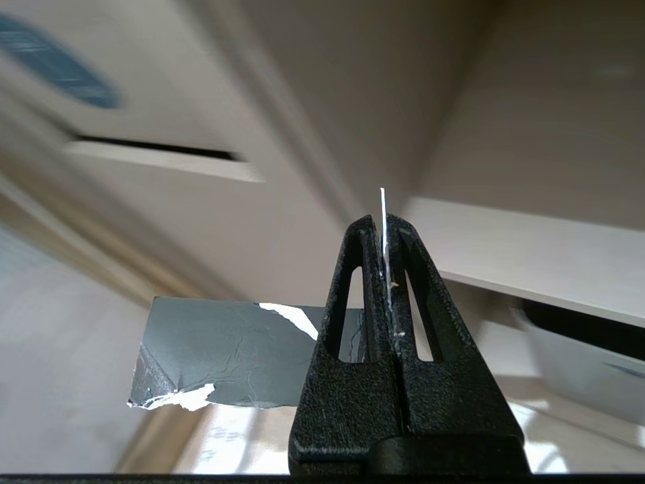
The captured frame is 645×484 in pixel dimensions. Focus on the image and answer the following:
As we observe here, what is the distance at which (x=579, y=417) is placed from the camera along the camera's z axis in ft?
1.927

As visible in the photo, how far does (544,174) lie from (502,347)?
40.6cm

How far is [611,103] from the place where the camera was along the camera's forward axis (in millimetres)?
350

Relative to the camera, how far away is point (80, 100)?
354 millimetres

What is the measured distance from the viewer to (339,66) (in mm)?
278

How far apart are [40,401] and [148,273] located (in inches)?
9.50

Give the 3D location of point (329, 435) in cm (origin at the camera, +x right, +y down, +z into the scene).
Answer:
(0.1, 3.1, 6.9)

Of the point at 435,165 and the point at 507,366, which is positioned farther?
the point at 507,366

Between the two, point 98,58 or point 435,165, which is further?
point 435,165

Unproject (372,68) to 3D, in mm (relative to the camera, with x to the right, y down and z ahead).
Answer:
(36, -122, 307)

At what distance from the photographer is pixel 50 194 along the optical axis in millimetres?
549

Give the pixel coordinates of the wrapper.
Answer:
(226, 352)

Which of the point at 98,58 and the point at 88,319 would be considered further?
the point at 88,319

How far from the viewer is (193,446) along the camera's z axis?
88.1cm

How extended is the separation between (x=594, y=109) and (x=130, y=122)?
1.255ft

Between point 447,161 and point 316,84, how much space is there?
0.180 m

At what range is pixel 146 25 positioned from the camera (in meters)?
0.212

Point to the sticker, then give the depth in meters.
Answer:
(46, 58), 0.306 meters

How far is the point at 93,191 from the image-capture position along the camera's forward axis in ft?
1.876
